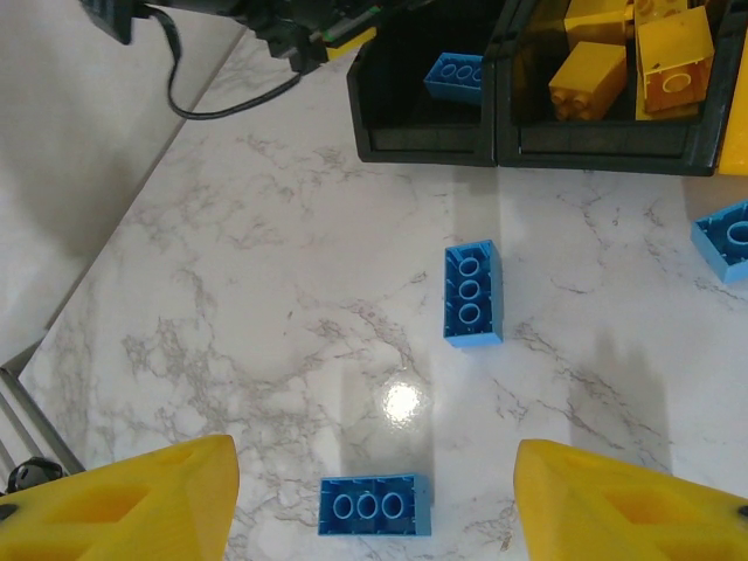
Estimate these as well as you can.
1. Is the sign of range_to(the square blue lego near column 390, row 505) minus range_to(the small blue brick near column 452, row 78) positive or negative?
negative
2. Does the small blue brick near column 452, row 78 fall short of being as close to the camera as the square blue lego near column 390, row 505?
yes
